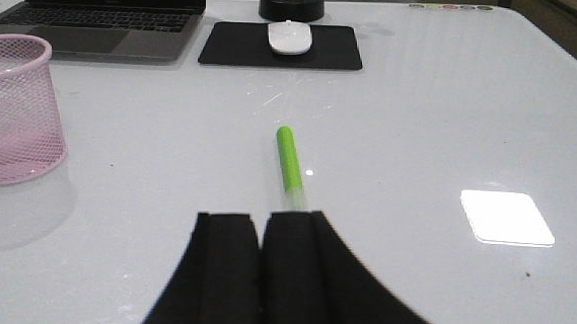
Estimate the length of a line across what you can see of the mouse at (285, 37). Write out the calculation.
Real span: about 5.6 cm
Edges: (268, 37), (310, 37)
Apparent span = 310 - 268 = 42 px
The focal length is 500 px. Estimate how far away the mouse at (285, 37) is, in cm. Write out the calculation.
Depth = focal length * real span / apparent span = 500 * 5.6 / 42 = 66.7 cm
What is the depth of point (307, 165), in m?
0.44
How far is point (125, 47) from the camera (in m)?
0.65
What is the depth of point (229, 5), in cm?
85.2
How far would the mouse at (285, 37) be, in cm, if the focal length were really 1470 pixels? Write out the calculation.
Depth = focal length * real span / apparent span = 1470 * 5.6 / 42 = 196.0 cm
